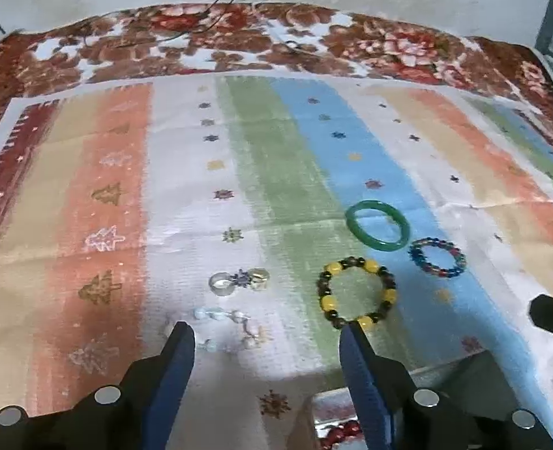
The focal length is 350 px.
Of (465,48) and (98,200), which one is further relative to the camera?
(465,48)

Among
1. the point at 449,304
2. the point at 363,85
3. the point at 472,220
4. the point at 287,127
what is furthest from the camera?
the point at 363,85

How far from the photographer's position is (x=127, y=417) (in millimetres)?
66

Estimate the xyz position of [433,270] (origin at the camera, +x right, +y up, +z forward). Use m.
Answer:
(0.167, -0.046, 0.340)

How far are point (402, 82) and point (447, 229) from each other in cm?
51.9

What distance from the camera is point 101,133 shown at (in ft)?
1.526

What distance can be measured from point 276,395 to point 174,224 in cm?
20.1

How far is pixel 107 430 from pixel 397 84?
2.760ft

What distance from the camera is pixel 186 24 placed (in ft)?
2.723

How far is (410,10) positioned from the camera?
3.184ft

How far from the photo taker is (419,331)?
0.288 metres

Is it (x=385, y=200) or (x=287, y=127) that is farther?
(x=287, y=127)

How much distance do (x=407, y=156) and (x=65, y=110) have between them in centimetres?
58.6

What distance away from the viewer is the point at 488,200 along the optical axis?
450 mm

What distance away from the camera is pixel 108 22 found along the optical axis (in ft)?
2.611

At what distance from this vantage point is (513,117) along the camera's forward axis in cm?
76.9

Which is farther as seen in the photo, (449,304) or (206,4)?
(206,4)

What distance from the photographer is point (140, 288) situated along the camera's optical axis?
0.288 meters

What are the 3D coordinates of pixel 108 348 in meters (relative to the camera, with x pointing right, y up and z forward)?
(-0.132, -0.096, 0.239)

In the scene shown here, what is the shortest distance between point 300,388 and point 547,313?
180mm

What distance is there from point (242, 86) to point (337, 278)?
438 mm

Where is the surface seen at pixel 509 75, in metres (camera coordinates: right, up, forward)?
(0.820, 0.537, 0.944)

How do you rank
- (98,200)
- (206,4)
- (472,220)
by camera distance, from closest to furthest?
(98,200)
(472,220)
(206,4)
